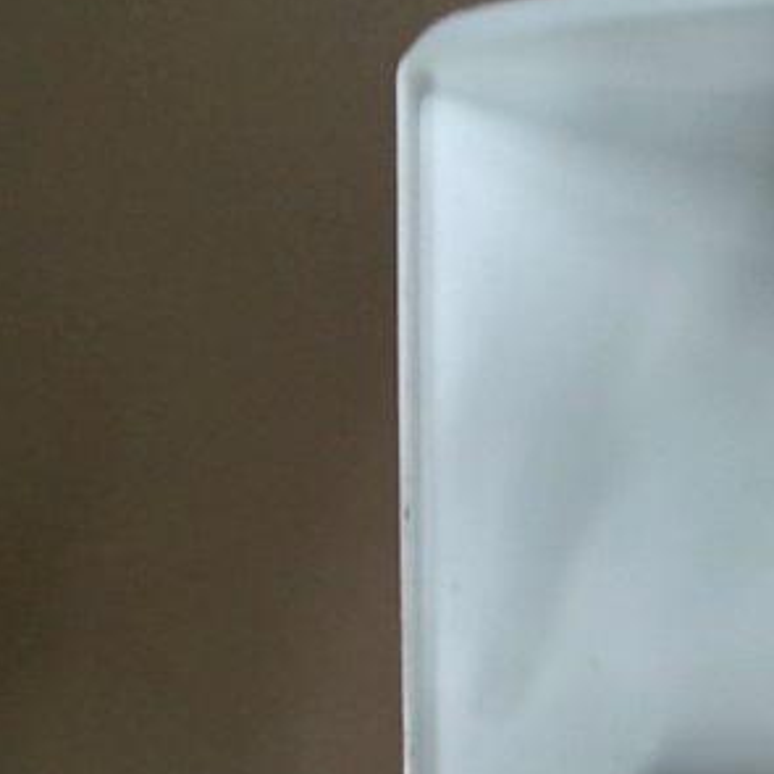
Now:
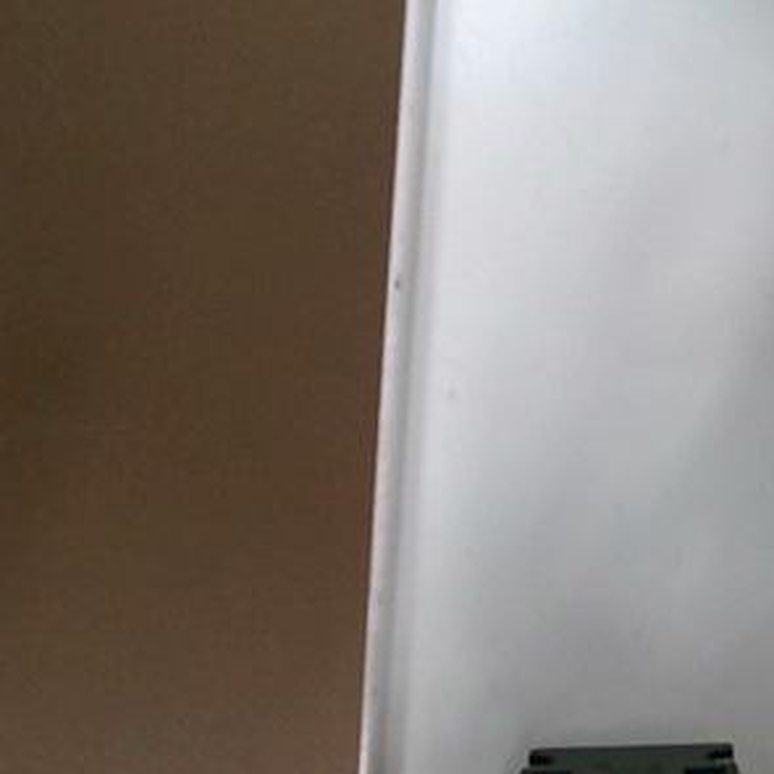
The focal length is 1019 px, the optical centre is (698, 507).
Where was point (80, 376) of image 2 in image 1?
[118, 505]
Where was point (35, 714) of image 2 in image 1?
out of view
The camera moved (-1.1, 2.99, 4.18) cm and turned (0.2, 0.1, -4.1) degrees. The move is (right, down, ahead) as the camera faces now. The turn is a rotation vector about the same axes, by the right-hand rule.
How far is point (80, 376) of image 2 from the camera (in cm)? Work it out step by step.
Match in image 1: (118, 505)
Lens distortion: too large to triangulate
Depth by eye: about 35.0 cm
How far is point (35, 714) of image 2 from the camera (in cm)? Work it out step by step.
Match in image 1: out of view, so can't triangulate
Depth by eye: about 36.9 cm
